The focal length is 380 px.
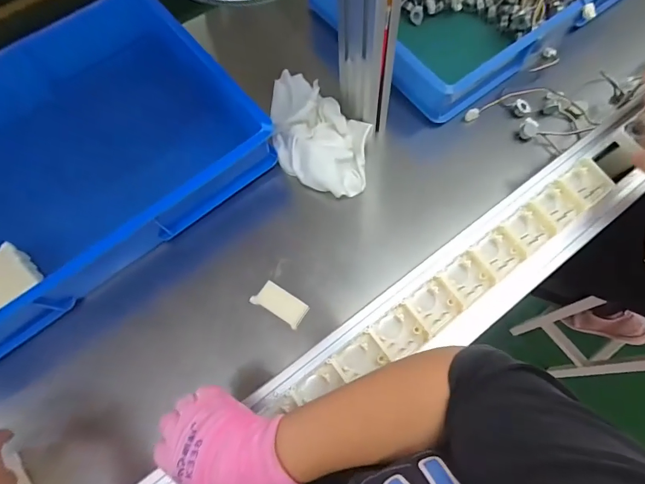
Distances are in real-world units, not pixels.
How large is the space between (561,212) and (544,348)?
103.8 centimetres

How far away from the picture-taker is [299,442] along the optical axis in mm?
302

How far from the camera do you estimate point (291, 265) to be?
60.1 centimetres

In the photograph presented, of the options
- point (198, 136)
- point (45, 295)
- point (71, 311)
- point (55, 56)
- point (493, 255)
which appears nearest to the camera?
point (493, 255)

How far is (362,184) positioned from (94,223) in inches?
31.84

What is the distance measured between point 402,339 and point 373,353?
0.119 feet

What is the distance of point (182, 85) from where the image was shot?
1.023 m

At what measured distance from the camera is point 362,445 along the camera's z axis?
0.954ft

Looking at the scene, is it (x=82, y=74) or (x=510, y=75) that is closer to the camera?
(x=510, y=75)

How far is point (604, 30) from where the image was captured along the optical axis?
2.444ft

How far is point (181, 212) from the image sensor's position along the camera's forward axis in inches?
23.34

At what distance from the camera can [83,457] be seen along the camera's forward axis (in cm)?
55.0

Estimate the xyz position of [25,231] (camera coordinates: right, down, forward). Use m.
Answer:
(-0.668, -0.023, 0.922)

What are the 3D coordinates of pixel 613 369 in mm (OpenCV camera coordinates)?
(695, 304, 856)

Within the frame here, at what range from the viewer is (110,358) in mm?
613

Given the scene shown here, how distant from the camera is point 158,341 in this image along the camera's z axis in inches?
24.22

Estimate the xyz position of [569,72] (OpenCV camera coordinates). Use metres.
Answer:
(0.470, -0.321, 0.687)

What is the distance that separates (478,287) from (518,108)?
404 millimetres

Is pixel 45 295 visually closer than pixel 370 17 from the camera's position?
No

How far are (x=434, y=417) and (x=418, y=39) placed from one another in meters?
0.677

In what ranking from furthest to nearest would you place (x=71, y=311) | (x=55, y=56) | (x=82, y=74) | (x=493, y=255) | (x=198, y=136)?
(x=198, y=136) > (x=82, y=74) > (x=55, y=56) > (x=71, y=311) > (x=493, y=255)

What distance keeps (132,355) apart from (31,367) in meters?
0.150

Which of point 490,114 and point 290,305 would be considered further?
point 490,114
